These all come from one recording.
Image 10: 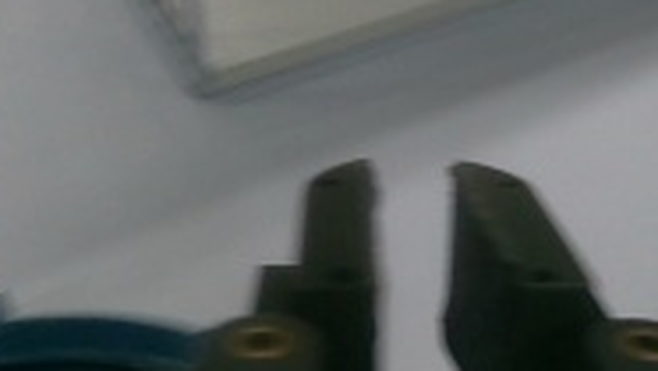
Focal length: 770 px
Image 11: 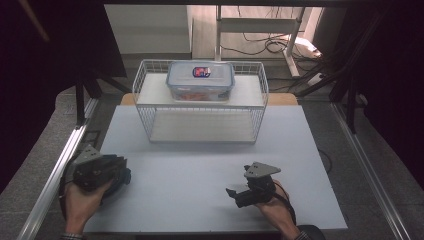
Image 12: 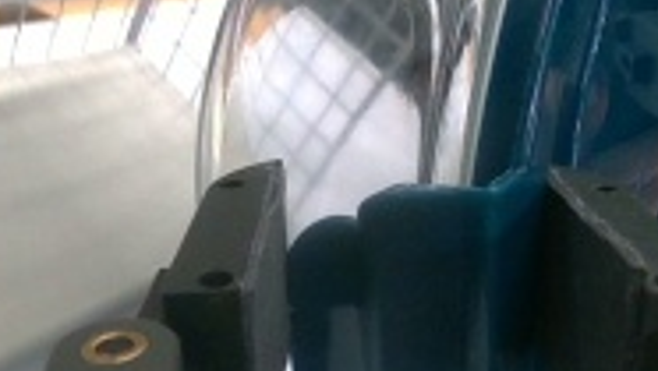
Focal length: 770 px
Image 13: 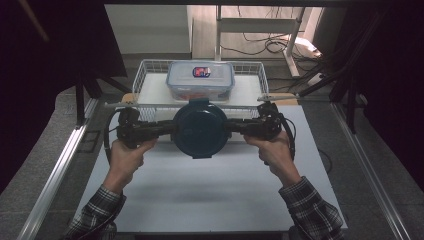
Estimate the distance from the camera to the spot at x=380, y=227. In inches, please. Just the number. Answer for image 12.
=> 4.0
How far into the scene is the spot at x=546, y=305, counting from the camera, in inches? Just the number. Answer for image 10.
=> 3.2
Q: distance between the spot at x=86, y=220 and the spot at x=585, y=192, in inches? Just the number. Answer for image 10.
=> 6.6
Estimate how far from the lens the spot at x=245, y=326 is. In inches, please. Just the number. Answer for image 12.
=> 3.2
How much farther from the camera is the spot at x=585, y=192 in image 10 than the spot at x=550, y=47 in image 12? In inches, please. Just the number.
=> 5.9
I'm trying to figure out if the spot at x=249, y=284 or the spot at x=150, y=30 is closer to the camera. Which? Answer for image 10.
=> spot at x=249, y=284
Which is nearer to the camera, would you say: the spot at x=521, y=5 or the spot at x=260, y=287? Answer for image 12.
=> spot at x=260, y=287
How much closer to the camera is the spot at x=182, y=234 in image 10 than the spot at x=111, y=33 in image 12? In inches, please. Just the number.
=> 10.0
